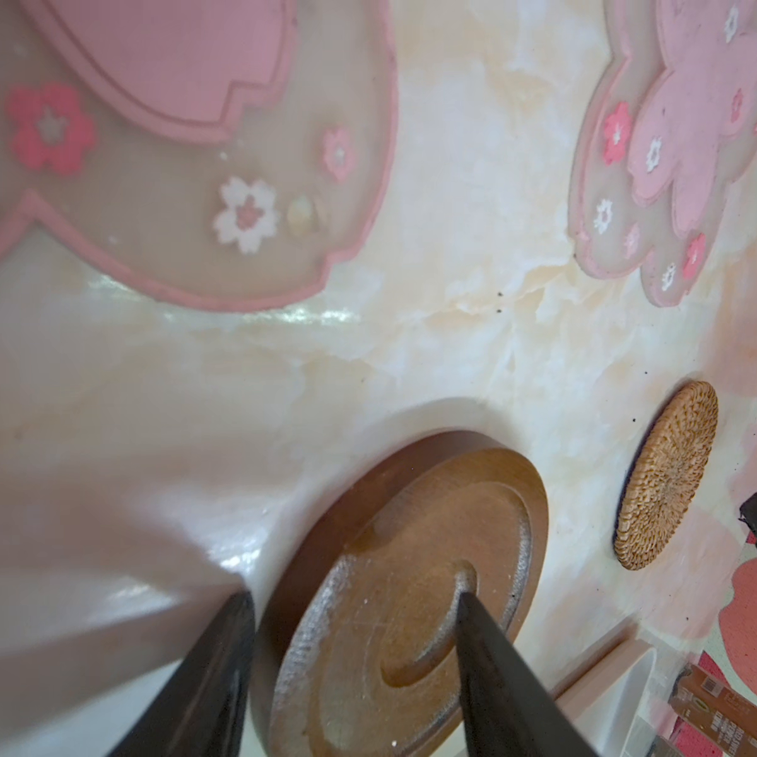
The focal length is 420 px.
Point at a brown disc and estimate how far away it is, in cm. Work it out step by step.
Location: (663, 482)
Endpoints: (625, 566), (707, 383)
Size in pixels = √((707 − 625)² + (566 − 383)²) = 201 px
Physical size ≈ 10.4 cm
Depth = focal length × physical size / size in pixels = 420 × 10.4 / 201 = 21.7 cm
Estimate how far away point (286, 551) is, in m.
0.099
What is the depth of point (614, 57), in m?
0.121
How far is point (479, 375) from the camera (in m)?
0.124
